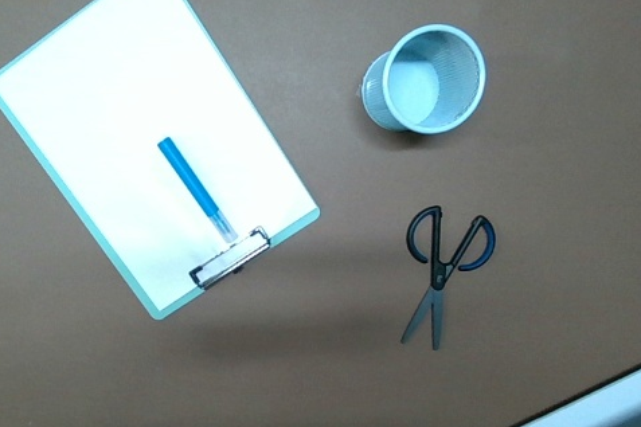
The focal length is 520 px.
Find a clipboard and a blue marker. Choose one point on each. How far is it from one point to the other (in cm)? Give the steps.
Clipboard: at (129, 77), depth ≈ 53.5 cm
Blue marker: at (168, 148), depth ≈ 53.6 cm
Offset in the image plane ≈ 8.4 cm
Depth offset = 53.6 - 53.5 = 0.1 cm
Total distance = √(offset in the image plane² + depth offset²) = √(8.4² + 0.1²) = 8.4 cm
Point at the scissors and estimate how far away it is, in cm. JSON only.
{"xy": [440, 269], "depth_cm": 57.7}
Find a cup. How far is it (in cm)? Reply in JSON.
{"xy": [422, 87], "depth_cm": 53.2}
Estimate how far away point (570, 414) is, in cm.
59.5
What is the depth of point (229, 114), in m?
0.543
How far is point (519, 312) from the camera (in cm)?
59.1
